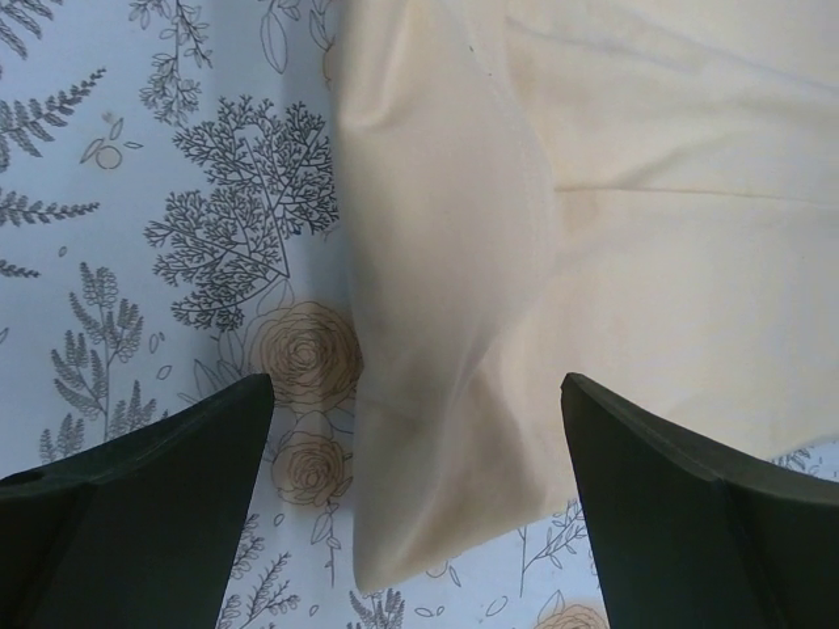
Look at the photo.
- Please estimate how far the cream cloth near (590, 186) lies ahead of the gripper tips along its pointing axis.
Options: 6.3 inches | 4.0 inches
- 4.0 inches
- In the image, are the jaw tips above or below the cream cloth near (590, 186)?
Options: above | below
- below
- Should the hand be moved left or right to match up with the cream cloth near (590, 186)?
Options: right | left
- right
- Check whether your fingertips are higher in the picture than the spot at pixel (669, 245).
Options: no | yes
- no
